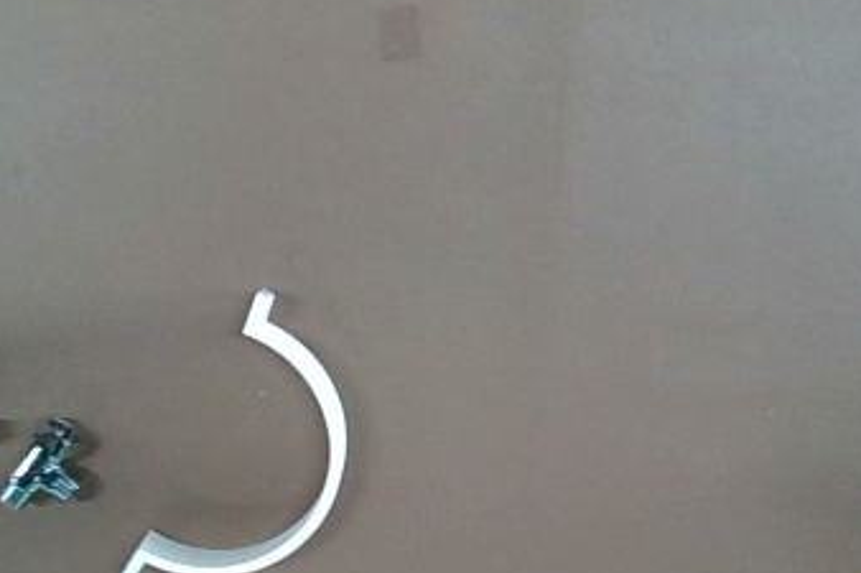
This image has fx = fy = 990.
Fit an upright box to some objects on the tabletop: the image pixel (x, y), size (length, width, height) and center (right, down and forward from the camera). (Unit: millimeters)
silver metal fitting: [42, 469]; [57, 37, 15]; [-226, 109, 582] mm

